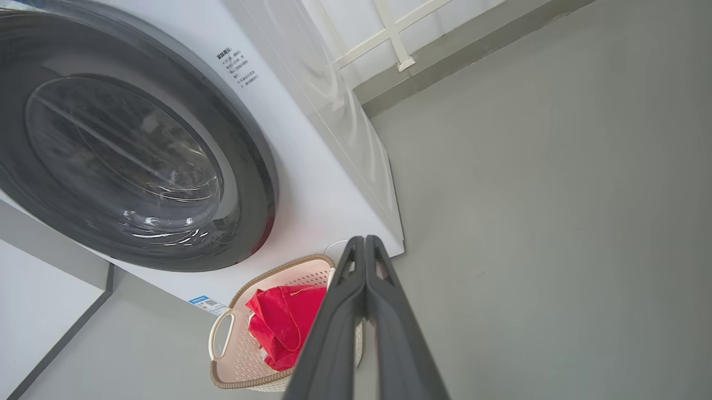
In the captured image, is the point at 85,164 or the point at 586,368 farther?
the point at 85,164

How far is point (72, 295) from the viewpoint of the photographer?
160.3cm

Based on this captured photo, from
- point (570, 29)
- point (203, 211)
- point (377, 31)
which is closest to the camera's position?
point (203, 211)

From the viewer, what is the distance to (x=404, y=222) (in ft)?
2.369

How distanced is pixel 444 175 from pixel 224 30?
23.95 inches

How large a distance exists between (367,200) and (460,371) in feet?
1.088

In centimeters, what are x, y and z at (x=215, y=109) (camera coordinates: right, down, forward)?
(-17.8, -14.3, 34.7)

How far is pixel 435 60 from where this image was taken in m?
1.107

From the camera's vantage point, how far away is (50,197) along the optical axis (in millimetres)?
481

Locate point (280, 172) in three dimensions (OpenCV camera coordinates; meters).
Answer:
(-0.126, -0.082, 0.463)

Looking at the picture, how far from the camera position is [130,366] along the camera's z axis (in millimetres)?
1005

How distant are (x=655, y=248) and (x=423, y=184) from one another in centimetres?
49.2

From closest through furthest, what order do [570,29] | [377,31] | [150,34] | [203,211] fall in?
[150,34]
[203,211]
[570,29]
[377,31]

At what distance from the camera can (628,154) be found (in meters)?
0.516

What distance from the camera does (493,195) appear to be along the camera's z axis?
0.629 m

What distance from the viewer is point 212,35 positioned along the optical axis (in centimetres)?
32.7

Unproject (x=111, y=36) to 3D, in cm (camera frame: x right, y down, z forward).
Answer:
(-27.3, -20.7, 29.2)

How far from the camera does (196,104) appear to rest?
34.9 cm

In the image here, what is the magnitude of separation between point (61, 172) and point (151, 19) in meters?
0.361

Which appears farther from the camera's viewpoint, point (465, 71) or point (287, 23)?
point (465, 71)

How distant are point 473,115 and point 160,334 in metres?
1.382

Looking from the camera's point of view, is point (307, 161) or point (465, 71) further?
point (465, 71)

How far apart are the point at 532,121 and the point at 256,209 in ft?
2.391
